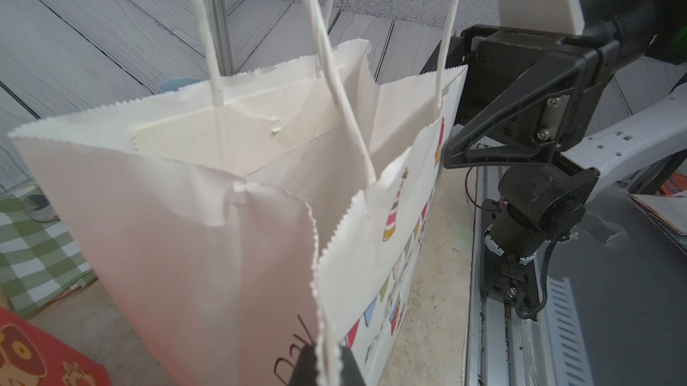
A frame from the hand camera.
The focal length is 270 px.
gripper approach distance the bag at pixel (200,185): 1.6 cm.
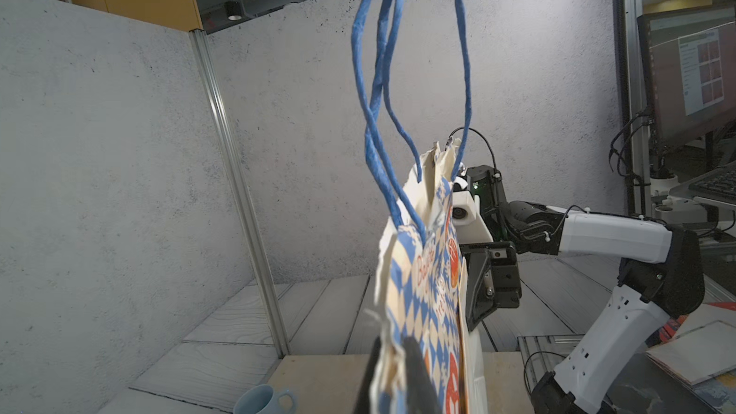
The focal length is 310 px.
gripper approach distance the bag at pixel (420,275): 3.2 cm.
